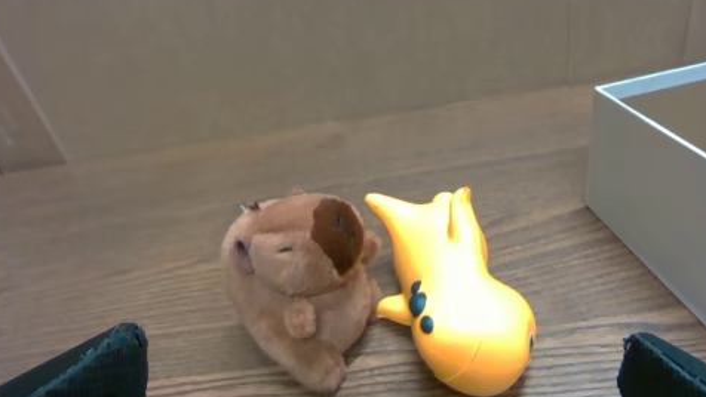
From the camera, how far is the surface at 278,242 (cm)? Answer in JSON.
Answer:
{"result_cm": 25.3}
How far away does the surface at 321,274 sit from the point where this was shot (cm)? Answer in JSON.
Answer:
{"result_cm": 25.3}
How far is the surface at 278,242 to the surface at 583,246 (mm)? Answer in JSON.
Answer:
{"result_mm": 223}
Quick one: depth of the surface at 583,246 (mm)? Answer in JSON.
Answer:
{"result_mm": 339}
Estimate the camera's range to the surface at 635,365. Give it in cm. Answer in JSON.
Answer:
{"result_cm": 8.8}
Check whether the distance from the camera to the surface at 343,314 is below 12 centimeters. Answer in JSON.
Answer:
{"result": false}
